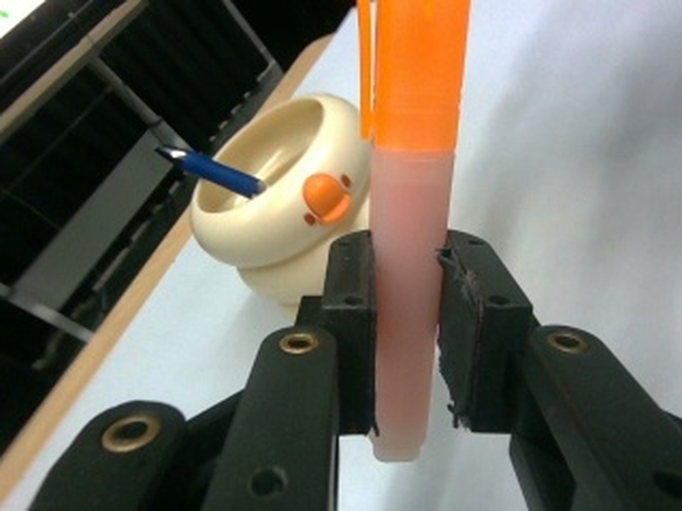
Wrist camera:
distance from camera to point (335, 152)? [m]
0.200 meters.

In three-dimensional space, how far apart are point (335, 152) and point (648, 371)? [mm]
150 millimeters.

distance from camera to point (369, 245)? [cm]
9.6 centimeters.

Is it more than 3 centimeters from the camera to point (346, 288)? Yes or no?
Yes.

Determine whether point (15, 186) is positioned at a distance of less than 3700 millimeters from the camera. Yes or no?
Yes.

